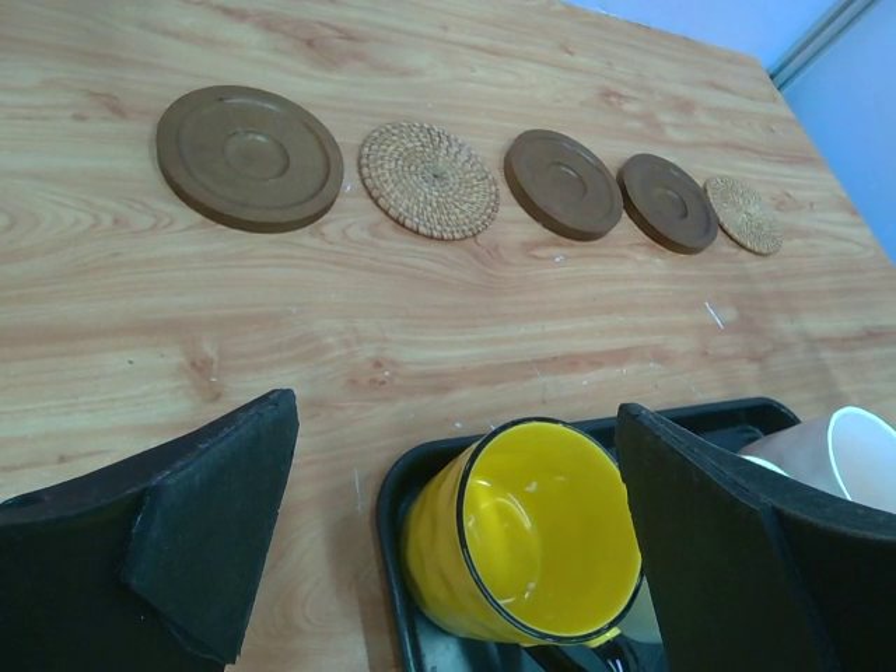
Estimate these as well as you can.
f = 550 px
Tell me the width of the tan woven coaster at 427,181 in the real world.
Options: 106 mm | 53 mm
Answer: 106 mm
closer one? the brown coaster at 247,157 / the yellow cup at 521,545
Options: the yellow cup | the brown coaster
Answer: the yellow cup
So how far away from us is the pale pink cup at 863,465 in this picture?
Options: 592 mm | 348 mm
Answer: 348 mm
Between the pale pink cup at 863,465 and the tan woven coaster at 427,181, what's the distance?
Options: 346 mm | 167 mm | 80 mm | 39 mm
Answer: 346 mm
